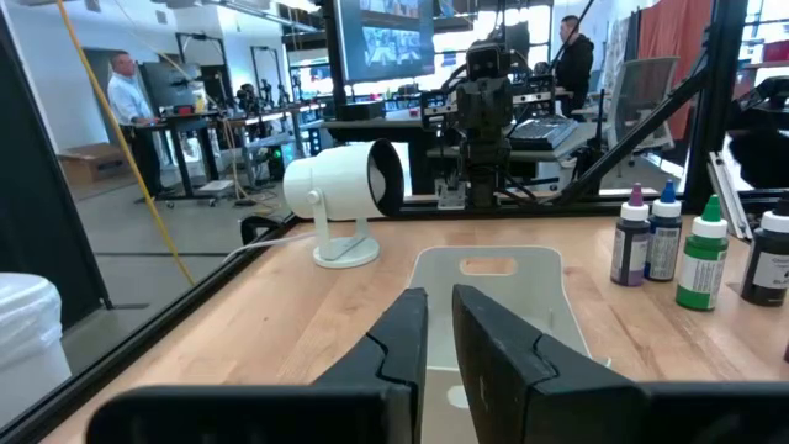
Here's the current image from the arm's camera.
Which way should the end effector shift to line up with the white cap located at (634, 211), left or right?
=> right
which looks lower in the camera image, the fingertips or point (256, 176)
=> the fingertips
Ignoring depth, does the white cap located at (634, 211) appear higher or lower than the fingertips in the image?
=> higher
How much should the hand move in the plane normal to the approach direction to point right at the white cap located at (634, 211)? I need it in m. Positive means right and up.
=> 0.257, -0.082
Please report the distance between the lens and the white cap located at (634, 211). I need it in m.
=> 0.450
